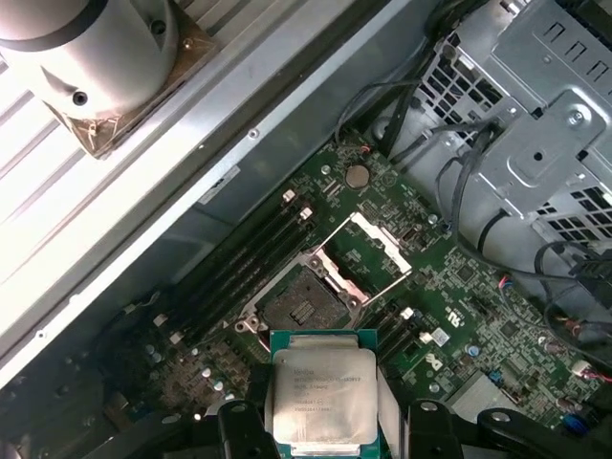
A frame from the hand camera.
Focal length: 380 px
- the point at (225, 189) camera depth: 23.5 cm
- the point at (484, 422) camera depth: 10.5 cm
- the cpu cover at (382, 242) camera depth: 32.3 cm
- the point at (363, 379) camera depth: 15.5 cm
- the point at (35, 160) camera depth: 36.5 cm
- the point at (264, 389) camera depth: 13.4 cm
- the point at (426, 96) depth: 32.6 cm
